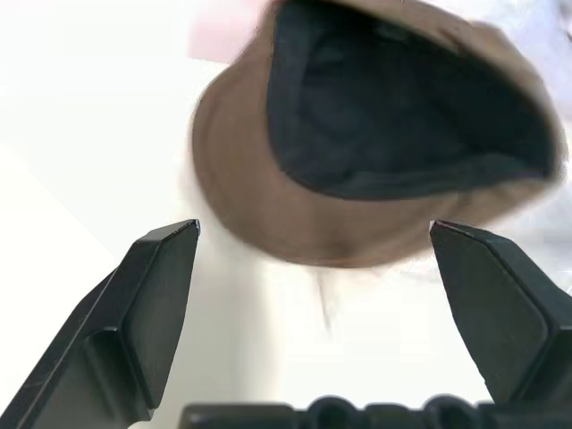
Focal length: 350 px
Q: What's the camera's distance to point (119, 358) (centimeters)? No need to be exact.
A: 6
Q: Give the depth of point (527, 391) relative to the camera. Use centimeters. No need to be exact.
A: 6
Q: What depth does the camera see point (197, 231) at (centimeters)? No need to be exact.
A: 11
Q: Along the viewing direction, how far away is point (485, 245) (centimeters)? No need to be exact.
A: 8
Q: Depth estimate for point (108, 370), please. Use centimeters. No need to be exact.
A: 6
